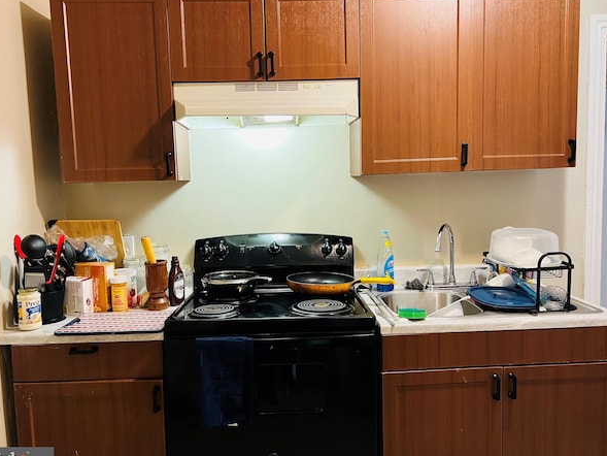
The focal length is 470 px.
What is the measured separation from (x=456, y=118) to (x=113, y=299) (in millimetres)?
1637

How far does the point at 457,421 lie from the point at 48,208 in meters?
1.97

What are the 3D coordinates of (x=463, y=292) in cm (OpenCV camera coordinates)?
(75, 30, 220)

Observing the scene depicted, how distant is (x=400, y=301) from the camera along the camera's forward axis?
2.21m

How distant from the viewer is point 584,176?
238cm

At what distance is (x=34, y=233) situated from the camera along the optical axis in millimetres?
2030

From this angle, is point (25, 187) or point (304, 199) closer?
point (25, 187)

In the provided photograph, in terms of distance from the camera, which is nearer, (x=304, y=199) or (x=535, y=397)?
(x=535, y=397)

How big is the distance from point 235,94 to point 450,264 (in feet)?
4.24

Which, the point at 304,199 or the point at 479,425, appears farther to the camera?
the point at 304,199

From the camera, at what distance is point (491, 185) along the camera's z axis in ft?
7.78

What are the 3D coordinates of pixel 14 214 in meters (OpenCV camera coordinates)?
(-1.15, -0.06, 1.86)

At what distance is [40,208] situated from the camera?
6.85ft

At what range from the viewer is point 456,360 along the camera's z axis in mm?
1763

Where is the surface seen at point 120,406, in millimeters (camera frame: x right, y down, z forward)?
(-680, 663, 1744)

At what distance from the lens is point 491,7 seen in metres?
1.97

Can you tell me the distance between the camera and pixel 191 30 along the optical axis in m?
1.93

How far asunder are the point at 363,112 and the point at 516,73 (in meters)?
0.68

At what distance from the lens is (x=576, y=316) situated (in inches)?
70.0

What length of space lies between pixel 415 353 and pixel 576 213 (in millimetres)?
1297

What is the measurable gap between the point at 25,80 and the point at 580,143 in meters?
2.60
